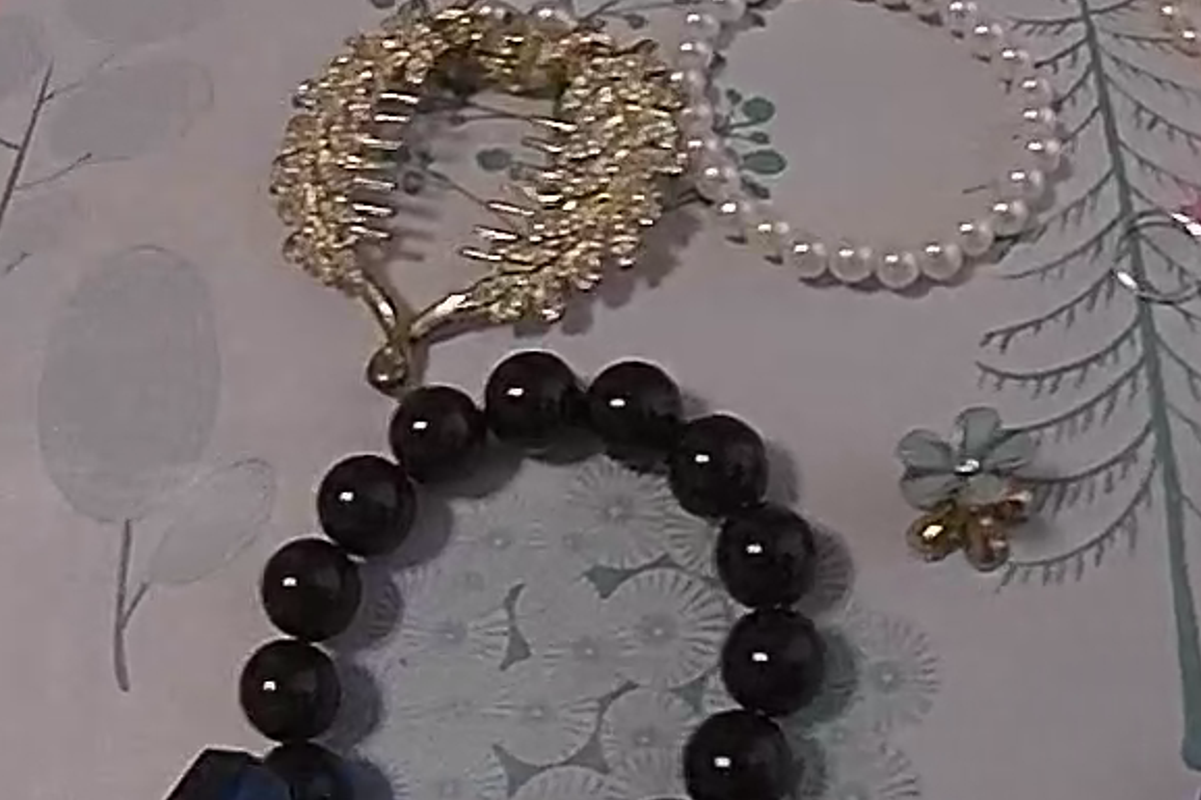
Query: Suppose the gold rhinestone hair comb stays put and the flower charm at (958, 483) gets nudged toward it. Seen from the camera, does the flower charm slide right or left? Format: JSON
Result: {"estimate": "left"}
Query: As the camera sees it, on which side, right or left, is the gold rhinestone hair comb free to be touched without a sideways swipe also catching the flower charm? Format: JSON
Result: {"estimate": "left"}
